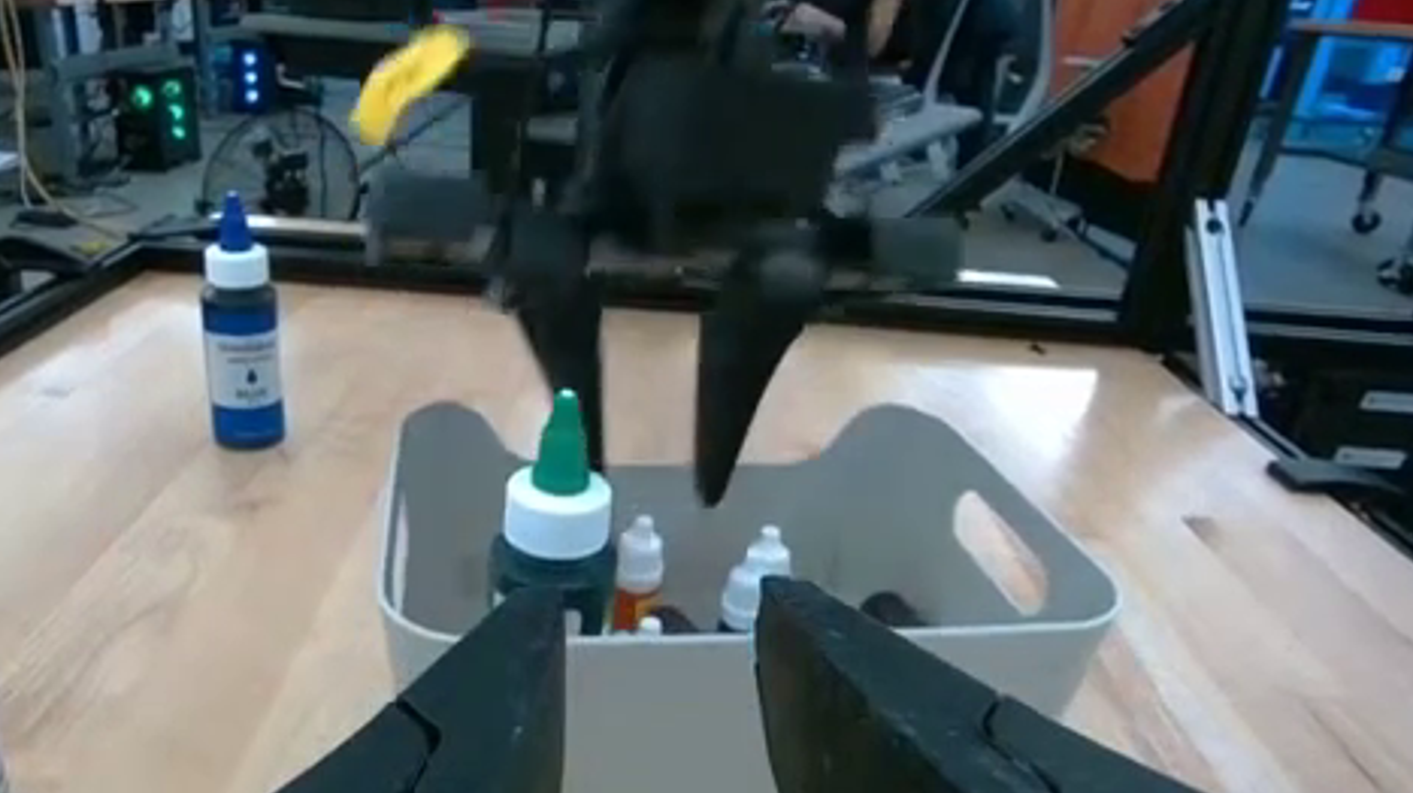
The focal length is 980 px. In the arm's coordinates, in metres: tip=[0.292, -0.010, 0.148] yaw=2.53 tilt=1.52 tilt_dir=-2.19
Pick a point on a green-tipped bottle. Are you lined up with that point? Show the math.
Green-tipped bottle: pixel (555, 522)
Going straight down, the gripper lands: below the picture
Gap right in the picture ≈ -0.008 m
Gap up in the picture ≈ 0.120 m
Picture right, in the arm's axes = (cos(yaw), sin(yaw)) = (cos(2.53), sin(2.53)) = (-0.819, 0.574)
Picture up, in the arm's axes = (-sin(yaw), cos(yaw)) = (-0.574, -0.819)
Move = gap right × picture right + gap up × picture up = -0.008 × (-0.819, 0.574) + 0.120 × (-0.574, -0.819) = (-0.062, -0.103) m
Goal = tip + move = (0.292, -0.010) + (-0.062, -0.103) = (0.230, -0.113) m
Distance to move = √((-0.062)² + (-0.103)²) = 0.120 m
Lined up (within 0.02 m)? 0.120 ≥ 0.02, so no
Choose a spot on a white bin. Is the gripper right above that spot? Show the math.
White bin: pixel (915, 591)
Going straight down, the gripper lands: below the picture
Gap right in the picture ≈ 0.118 m
Gap up in the picture ≈ 0.193 m
Picture right, in the arm's axes = (cos(yaw), sin(yaw)) = (cos(2.53), sin(2.53)) = (-0.819, 0.574)
Picture up, in the arm's axes = (-sin(yaw), cos(yaw)) = (-0.574, -0.819)
Move = gap right × picture right + gap up × picture up = 0.118 × (-0.819, 0.574) + 0.193 × (-0.574, -0.819) = (-0.207, -0.090) m
Goal = tip + move = (0.292, -0.010) + (-0.207, -0.090) = (0.085, -0.100) m
Distance to move = √((-0.207)² + (-0.090)²) = 0.226 m
Lined up (within 0.02 m)? 0.226 ≥ 0.02, so no
